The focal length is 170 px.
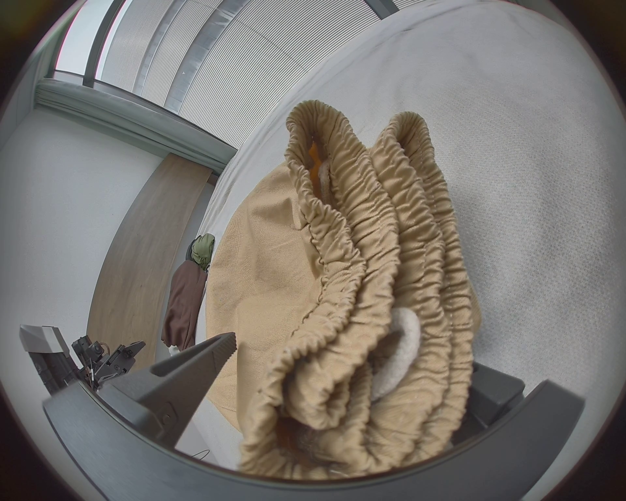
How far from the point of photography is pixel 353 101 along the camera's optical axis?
0.576 feet

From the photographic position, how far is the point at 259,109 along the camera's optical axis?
89.4 cm

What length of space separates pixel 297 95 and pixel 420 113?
572 millimetres

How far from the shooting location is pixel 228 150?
1073mm

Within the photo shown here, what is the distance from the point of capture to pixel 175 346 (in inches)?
15.56

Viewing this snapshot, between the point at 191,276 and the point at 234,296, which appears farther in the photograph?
the point at 191,276

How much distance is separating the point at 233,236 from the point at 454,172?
0.659 ft

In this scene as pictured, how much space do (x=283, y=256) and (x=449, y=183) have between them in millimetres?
115

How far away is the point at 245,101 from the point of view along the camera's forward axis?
84.0 cm

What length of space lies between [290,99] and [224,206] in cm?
46.5

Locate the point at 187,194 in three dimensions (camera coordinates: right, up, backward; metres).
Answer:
(-0.874, 0.392, -0.980)

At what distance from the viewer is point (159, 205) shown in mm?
818

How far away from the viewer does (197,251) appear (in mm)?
461

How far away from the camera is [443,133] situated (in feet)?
0.272

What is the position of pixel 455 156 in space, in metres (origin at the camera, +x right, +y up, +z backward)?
(0.087, 0.058, -0.075)

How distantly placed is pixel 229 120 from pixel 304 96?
92.2 cm

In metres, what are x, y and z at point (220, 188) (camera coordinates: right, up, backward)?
(-0.483, 0.325, -0.794)

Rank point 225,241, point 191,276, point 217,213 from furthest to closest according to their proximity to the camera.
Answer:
point 217,213, point 191,276, point 225,241

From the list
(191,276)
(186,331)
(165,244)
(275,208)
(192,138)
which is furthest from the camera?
(192,138)

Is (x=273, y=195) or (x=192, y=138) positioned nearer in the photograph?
(x=273, y=195)

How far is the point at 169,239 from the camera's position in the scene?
2.673ft

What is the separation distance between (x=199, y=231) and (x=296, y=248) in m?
0.957
